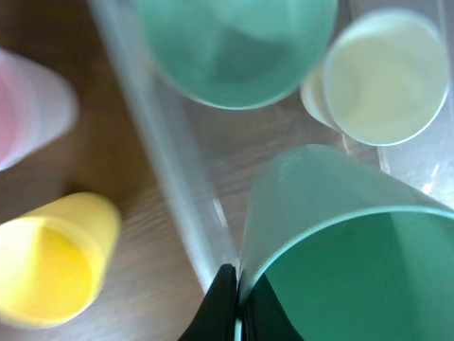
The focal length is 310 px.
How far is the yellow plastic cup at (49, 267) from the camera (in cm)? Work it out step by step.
Physical size: about 7.7 cm
Edges: (26, 214), (72, 318)
Apparent size = sqrt((72 - 26)^2 + (318 - 214)^2) = 114 px
Distance from the camera = focal length * physical size / apparent size = 310 * 7.7 / 114 = 20.9 cm
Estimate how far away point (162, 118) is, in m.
0.26
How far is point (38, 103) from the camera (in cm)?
18.4
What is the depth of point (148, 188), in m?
0.27
